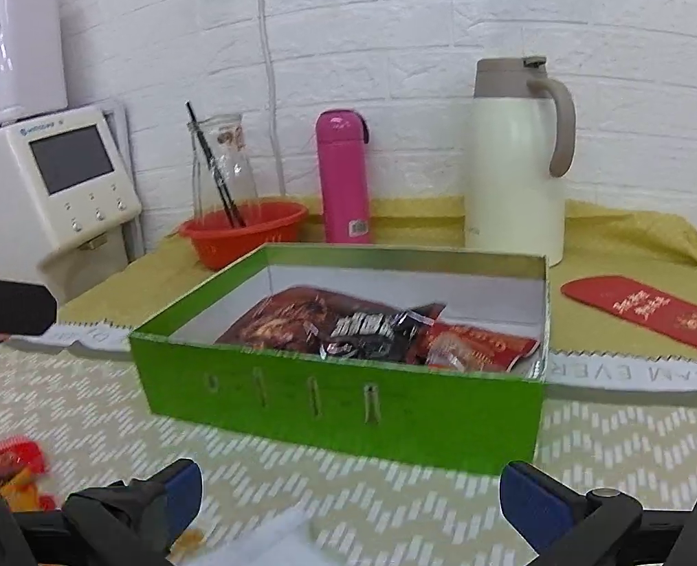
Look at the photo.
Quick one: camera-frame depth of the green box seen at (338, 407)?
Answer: It's roughly 28.8 cm from the lens.
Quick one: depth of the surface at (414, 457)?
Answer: It's roughly 28.3 cm from the lens.
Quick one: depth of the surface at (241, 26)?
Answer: It's roughly 71.3 cm from the lens.
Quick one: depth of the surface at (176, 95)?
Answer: It's roughly 78.3 cm from the lens.
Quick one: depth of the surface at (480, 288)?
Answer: It's roughly 44.4 cm from the lens.
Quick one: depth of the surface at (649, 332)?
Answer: It's roughly 41.1 cm from the lens.
